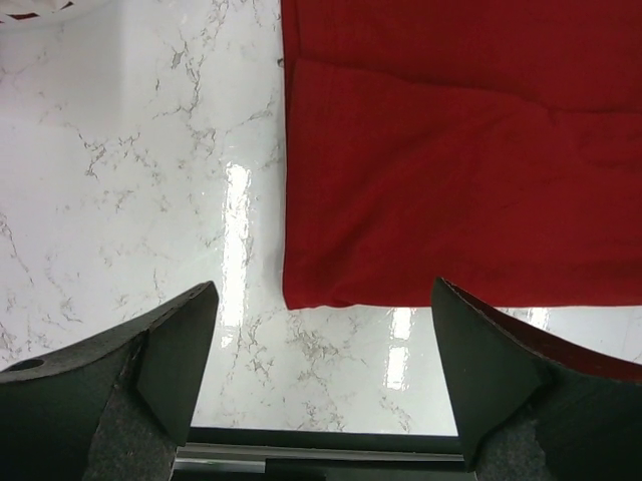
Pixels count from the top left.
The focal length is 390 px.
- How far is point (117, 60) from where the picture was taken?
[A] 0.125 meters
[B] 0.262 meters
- [B] 0.262 meters
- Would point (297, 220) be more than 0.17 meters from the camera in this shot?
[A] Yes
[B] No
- [A] Yes
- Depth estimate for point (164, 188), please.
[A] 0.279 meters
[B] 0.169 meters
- [A] 0.279 meters
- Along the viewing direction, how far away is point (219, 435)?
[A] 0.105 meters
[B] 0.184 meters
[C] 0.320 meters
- [C] 0.320 meters
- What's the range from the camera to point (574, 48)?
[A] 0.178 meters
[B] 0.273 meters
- [B] 0.273 meters
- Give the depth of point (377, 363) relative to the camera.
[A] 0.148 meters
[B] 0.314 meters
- [B] 0.314 meters
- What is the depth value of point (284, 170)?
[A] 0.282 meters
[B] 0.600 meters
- [A] 0.282 meters
